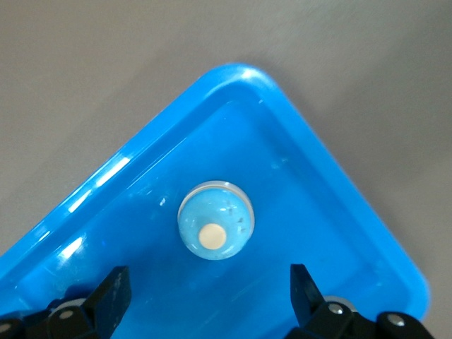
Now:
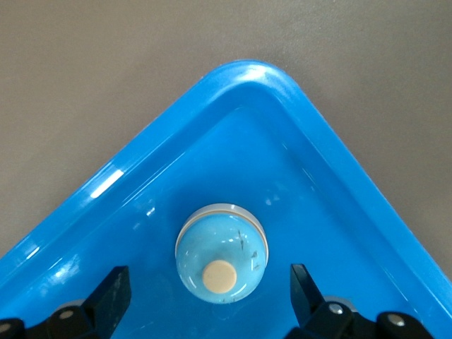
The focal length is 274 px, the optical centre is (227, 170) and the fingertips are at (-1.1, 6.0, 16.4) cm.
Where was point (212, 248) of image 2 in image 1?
[206, 214]
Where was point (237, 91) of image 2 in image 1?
[228, 89]
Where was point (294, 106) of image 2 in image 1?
[273, 102]
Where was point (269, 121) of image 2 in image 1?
[255, 113]
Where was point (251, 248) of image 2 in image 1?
[238, 215]
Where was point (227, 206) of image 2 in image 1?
[221, 183]
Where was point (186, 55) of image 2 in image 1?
[186, 57]
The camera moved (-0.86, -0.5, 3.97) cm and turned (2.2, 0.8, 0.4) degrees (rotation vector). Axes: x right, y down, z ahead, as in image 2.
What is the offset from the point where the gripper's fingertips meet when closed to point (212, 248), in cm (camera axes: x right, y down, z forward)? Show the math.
Match in image 1: (206, 214)
Lens distortion: small
With the camera's turn undone = (206, 214) rotated by (-2.2, -0.8, -0.4) degrees = (202, 225)
Disparity in y = 225 - 248 = -23 px
Pixels from centre = 225 - 170 = 55 px
Depth = (focal length · move down - pixels from centre · move ahead) / disparity = (274 · (-0.5) - 55 · 3.97) / (-23) = (-137 - 218.35) / (-23) = -355.35 / (-23) = 15.5 cm
Right of the camera = (x - centre x) · depth / focal length = (212 - 227) · 15.5 / 274 = -0.8 cm
Down from the camera = (y - centre y) · depth / focal length = (248 - 170) · 15.5 / 274 = 4.4 cm
Offset = (right, down, depth) - fingertips = (-0.8, 4.4, 15.5) - (-1.1, 6.0, 16.4) = (0.3, -1.6, -0.9) cm
If I closed now, would that point be between the fingertips? maybe
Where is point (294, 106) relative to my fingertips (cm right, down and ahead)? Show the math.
Match in image 1: (273, 102)
Lens distortion: small
With the camera's turn undone = (273, 102) rotated by (-2.2, -0.8, -0.4) degrees = (268, 113)
Disparity in x = 268 - 294 = -26 px
Pixels from centre = 268 - 227 = 41 px
Depth = (focal length · move right - pixels from centre · move ahead) / disparity = (274 · (-0.86) - 41 · 3.97) / (-26) = (-235.64 - 162.77) / (-26) = -398.41 / (-26) = 15.3 cm
Right of the camera = (x - centre x) · depth / focal length = (294 - 227) · 15.3 / 274 = 3.7 cm
Down from the camera = (y - centre y) · depth / focal length = (106 - 170) · 15.3 / 274 = -3.6 cm
Offset = (right, down, depth) - fingertips = (3.7, -3.6, 15.3) - (-1.1, 6.0, 16.4) = (4.8, -9.6, -1.1) cm
If I closed now, would that point be between the fingertips? no
